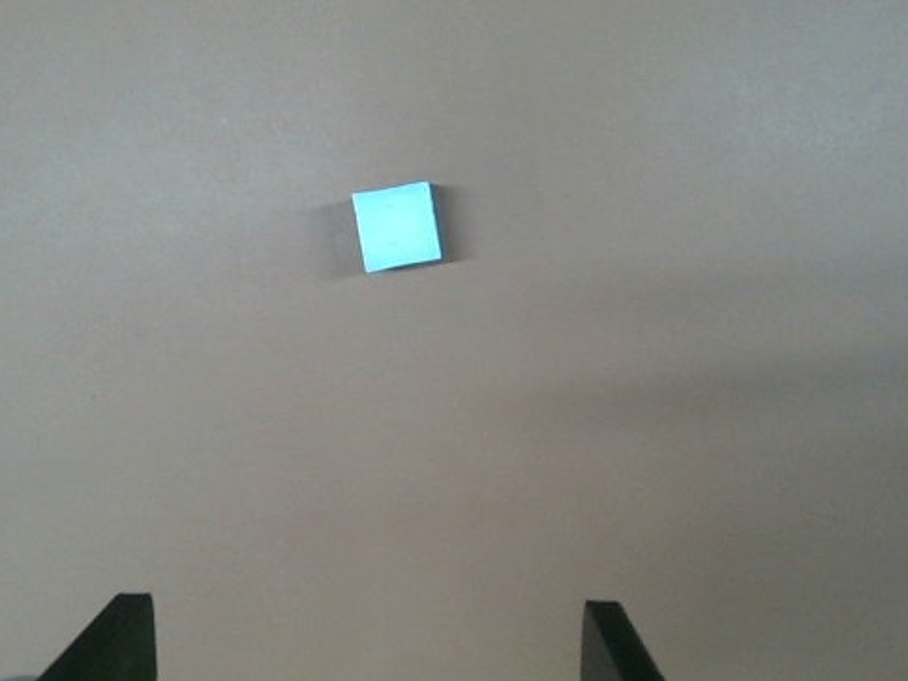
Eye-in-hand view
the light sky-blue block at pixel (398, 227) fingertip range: 42.6 cm
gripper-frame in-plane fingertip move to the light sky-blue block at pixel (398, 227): left by 0.3 cm, up by 13.4 cm
